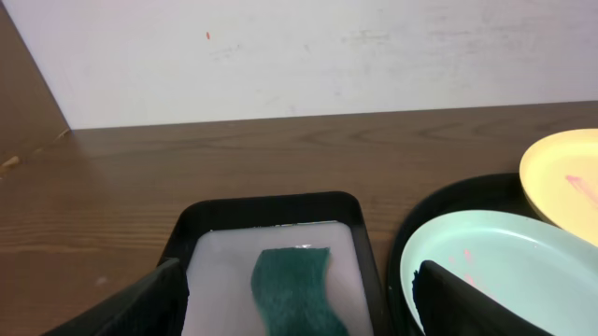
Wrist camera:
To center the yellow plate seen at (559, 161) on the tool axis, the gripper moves 30.5 centimetres right and 7.7 centimetres down.
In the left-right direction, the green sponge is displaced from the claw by 0.9 centimetres left.
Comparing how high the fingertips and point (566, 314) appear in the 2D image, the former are higher.
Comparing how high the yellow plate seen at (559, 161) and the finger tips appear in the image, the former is higher.
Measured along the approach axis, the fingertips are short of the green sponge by 12.4 centimetres.
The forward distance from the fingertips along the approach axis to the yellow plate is 25.3 centimetres.
